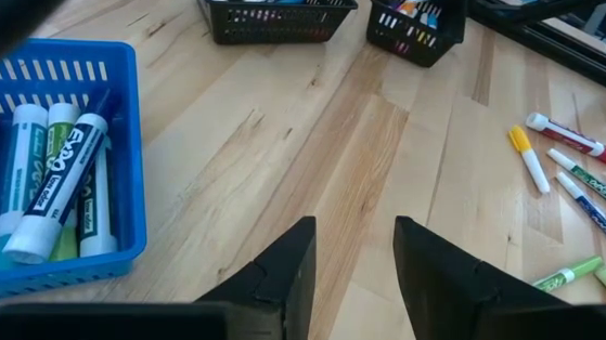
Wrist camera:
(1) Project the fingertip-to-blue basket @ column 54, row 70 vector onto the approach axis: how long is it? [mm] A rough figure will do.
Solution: Roughly 137 millimetres
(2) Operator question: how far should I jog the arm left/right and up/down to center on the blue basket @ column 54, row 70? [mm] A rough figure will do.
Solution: 186 millimetres to the left; 41 millimetres up
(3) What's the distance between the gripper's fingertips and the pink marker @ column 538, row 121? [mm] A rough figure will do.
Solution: Roughly 389 millimetres
